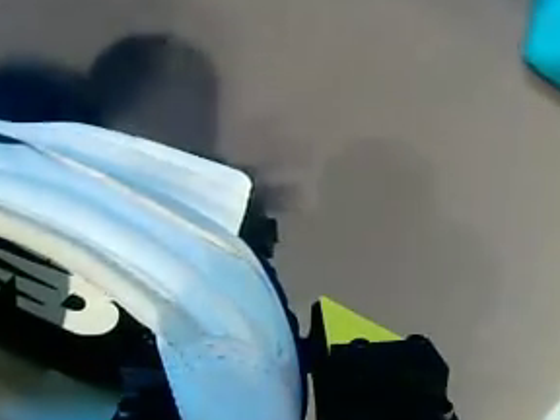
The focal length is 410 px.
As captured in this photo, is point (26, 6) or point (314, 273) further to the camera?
point (314, 273)

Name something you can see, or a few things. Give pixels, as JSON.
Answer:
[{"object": "shoe", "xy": [8, 253]}]

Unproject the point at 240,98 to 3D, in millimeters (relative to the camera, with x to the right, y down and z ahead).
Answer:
(-21, -59, 210)

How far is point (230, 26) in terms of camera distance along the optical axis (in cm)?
19.6

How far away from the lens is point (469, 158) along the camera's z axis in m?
0.26

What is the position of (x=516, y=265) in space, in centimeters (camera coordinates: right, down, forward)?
(20.2, 5.4, 31.0)

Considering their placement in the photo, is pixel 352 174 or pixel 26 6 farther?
pixel 352 174

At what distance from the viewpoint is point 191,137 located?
8.32 inches

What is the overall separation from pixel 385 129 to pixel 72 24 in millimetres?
188

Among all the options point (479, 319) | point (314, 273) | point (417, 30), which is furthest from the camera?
point (479, 319)

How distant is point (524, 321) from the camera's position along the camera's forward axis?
342 mm

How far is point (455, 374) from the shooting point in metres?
0.34

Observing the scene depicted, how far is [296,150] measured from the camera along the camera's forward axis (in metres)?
0.23

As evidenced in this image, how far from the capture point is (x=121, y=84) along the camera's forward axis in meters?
0.19

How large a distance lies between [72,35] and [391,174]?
0.661 feet

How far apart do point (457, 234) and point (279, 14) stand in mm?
196

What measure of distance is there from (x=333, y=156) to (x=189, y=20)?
11.1 cm

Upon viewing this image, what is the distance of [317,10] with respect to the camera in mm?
203
